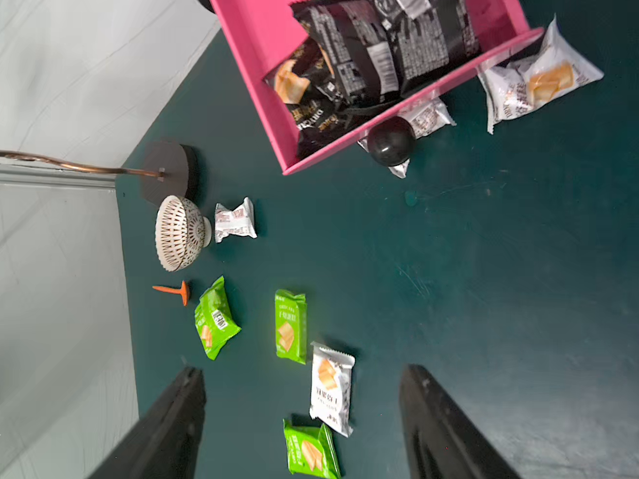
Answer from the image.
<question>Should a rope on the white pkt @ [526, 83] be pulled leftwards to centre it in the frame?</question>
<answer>yes</answer>
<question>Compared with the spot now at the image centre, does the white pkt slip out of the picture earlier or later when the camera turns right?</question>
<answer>later</answer>
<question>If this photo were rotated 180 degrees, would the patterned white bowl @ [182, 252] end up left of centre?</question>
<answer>no</answer>
